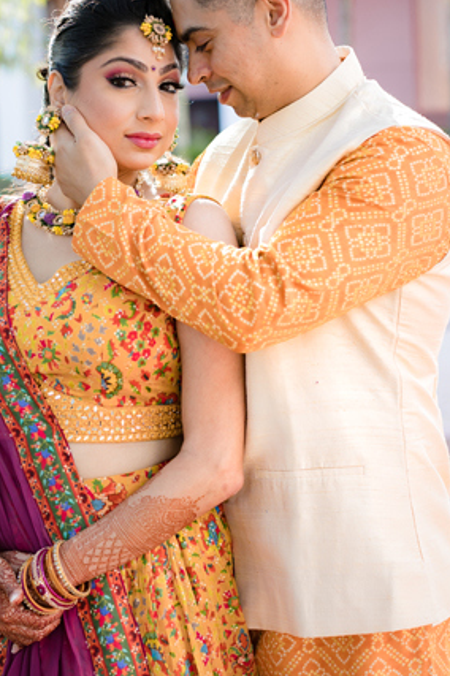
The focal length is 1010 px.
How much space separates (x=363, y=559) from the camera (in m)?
1.82

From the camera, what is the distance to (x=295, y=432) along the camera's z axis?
1804 millimetres

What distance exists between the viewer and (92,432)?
186cm

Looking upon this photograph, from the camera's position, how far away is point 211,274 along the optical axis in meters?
1.67

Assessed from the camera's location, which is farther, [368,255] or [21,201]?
[21,201]

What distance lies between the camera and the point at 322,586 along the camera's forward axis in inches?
72.1

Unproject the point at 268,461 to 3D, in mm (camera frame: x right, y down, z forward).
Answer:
(79, 224, 1839)

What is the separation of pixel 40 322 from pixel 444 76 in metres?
32.6

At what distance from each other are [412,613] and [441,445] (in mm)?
325

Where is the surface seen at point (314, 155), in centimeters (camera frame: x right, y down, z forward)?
(16, -33, 186)

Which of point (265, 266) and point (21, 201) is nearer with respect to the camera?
point (265, 266)

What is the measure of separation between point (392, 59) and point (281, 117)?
23.8 meters

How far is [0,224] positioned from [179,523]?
2.32ft

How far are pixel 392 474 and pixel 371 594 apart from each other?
219 mm

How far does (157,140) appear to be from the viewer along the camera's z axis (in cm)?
197

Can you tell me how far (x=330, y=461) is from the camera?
1810mm

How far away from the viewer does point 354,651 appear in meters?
1.85

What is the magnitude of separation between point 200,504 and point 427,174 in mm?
702

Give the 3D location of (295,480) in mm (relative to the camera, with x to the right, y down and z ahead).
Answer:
(127, 256, 1820)

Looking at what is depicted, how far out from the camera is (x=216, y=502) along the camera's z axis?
5.98ft

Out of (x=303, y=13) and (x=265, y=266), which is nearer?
(x=265, y=266)
